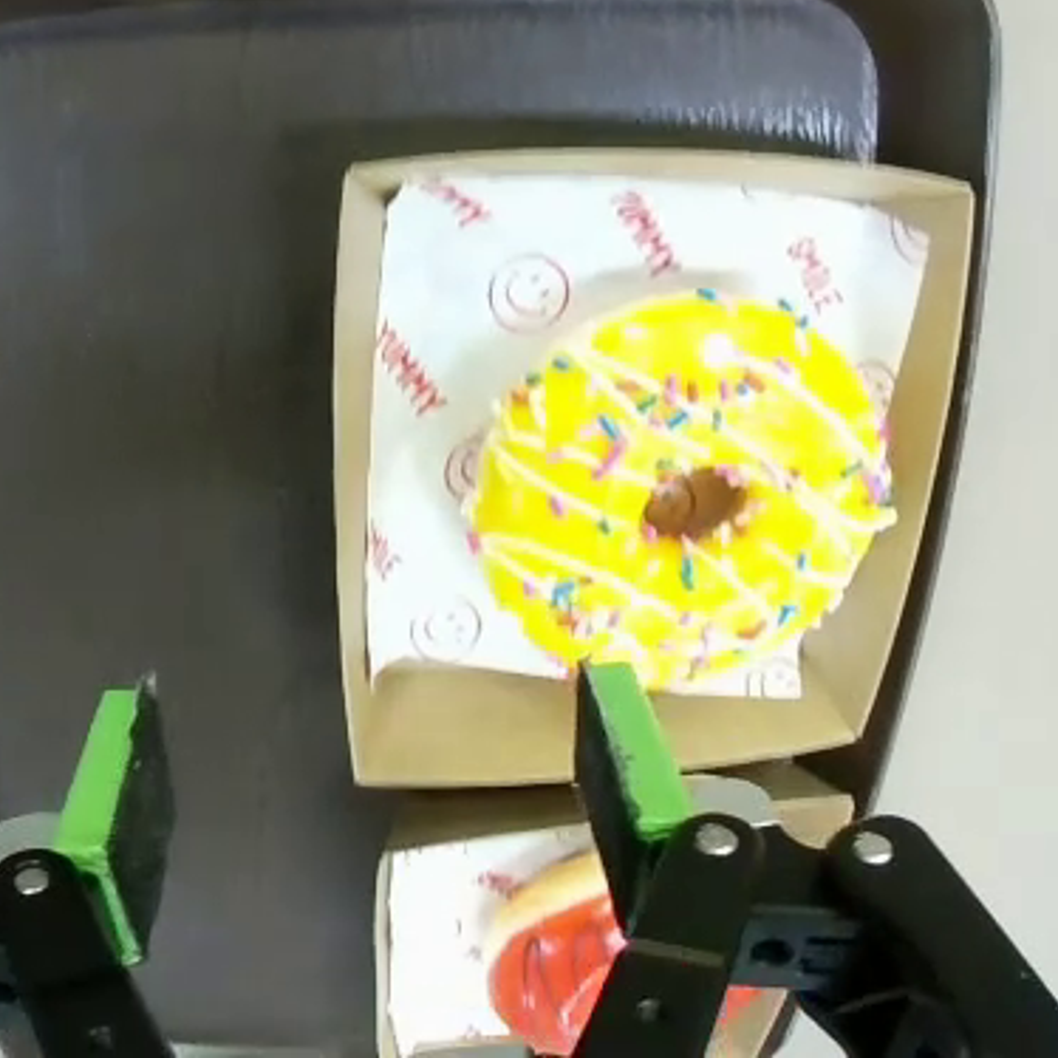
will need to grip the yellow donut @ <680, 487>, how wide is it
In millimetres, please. Best guess: 94 mm.
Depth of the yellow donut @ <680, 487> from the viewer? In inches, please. I'd estimate 8.6 in.
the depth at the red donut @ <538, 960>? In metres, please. Roughly 0.268 m from the viewpoint.
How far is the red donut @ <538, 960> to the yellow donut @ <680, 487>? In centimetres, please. About 15.4 cm, straight-line.
